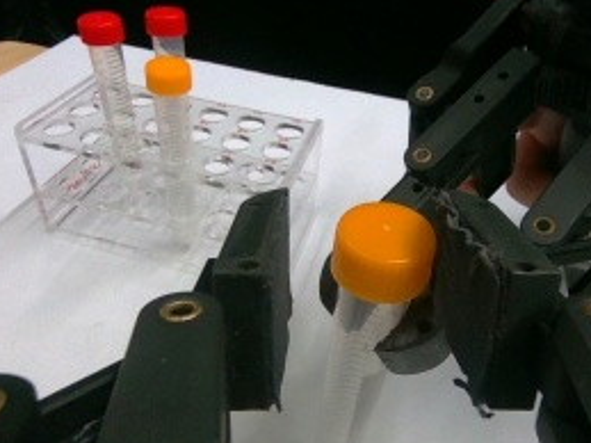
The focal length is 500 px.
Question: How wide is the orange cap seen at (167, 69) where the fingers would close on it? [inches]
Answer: 0.8 in or so.

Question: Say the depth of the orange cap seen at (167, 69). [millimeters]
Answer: It's about 228 mm away.

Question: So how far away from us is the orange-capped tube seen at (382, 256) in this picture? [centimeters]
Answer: It's about 9.7 cm away.

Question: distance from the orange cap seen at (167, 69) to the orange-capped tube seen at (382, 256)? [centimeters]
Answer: My estimate is 17.2 cm.

